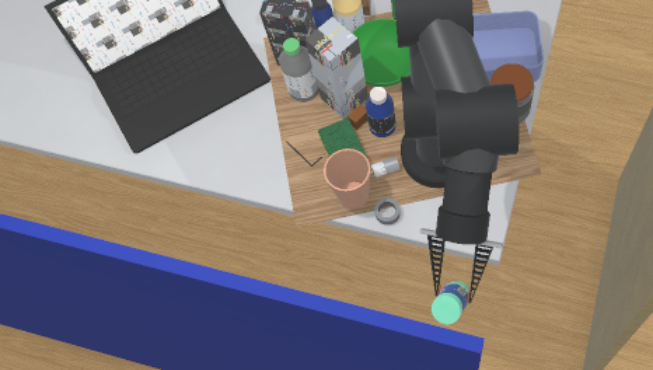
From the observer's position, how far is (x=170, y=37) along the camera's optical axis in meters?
1.760

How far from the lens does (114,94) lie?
1720mm

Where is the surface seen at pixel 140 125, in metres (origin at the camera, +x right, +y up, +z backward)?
(-0.367, 0.118, -1.682)

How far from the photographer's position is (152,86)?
67.56 inches

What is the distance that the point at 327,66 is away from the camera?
1.484m

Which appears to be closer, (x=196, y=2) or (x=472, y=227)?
(x=472, y=227)

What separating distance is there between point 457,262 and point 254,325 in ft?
3.637

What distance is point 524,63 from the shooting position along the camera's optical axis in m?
1.639

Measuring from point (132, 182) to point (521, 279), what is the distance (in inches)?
46.84

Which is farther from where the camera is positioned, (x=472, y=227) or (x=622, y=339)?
(x=622, y=339)

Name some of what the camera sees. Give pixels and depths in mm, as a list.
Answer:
- box (338, 66): 1482 mm
- bottle (380, 112): 1533 mm
- cup (348, 175): 1561 mm

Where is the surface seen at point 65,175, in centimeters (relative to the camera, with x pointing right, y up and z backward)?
(-79.0, 2.7, -259.2)

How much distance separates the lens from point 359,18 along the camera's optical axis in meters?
1.673

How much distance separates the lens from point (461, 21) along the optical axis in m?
1.245

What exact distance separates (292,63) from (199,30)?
0.297 meters

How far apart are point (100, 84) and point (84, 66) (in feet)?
0.151

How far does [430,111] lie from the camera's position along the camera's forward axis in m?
1.359
